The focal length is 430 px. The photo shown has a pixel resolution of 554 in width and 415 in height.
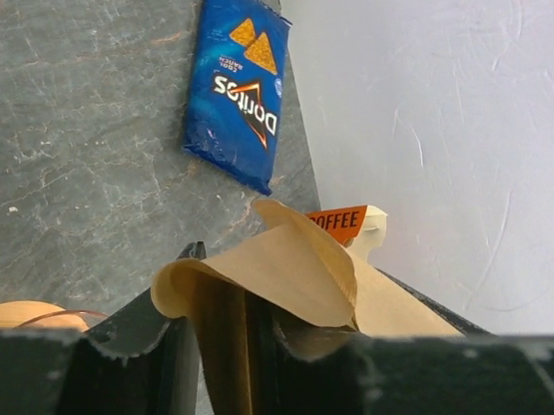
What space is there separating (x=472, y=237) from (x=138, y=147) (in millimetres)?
504

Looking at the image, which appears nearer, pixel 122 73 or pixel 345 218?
pixel 122 73

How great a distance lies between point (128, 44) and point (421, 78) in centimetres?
44.0

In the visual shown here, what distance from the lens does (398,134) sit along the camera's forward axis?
0.721 metres

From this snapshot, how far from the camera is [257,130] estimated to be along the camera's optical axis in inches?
24.02

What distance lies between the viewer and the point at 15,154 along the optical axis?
39.4cm

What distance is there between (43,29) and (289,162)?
0.415 metres

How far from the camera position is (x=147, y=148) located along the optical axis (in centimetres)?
51.2

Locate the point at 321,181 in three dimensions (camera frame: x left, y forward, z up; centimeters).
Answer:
(-7.6, 77.8, 4.7)

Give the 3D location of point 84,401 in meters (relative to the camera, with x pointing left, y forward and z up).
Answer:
(0.015, 0.032, -0.015)

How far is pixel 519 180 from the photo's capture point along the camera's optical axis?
2.068 ft

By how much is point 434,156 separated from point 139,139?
449 mm

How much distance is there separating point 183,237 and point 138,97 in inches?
7.21

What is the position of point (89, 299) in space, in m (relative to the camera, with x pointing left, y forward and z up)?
(0.198, 0.435, -0.097)

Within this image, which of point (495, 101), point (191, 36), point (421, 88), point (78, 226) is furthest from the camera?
point (421, 88)

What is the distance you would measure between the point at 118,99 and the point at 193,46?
0.516 ft

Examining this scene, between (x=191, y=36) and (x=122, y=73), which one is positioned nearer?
(x=122, y=73)

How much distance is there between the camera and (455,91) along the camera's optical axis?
25.98 inches

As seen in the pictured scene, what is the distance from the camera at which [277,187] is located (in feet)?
2.268

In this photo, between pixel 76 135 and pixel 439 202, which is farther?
pixel 439 202

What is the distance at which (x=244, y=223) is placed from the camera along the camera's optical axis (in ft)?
2.049

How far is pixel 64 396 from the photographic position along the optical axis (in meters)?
0.029

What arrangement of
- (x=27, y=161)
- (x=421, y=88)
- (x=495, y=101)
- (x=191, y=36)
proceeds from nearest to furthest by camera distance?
(x=27, y=161) < (x=191, y=36) < (x=495, y=101) < (x=421, y=88)
